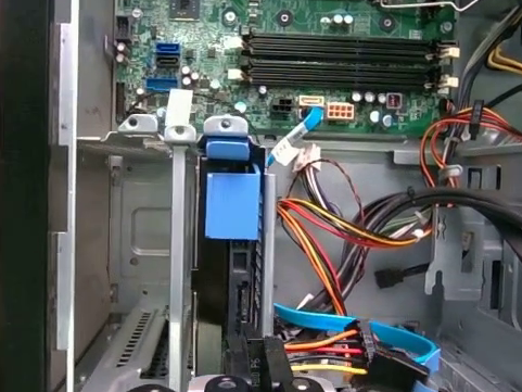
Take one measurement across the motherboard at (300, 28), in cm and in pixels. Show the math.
Real size ≈ 24.2 cm
Edges: (115, 27), (454, 29)
Size in the image = √((454 − 115)² + (29 − 27)²) = 339 px
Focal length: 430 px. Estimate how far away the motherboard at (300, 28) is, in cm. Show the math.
Distance from the camera = focal length × real size ÷ size in the image = 430 × 24.2 ÷ 339 = 30.7 cm
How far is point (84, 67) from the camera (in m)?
0.248
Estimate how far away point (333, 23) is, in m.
0.307
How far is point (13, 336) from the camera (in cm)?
15.2
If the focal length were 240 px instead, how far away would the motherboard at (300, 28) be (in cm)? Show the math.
Distance from the camera = focal length × real size ÷ size in the image = 240 × 24.2 ÷ 339 = 17.1 cm
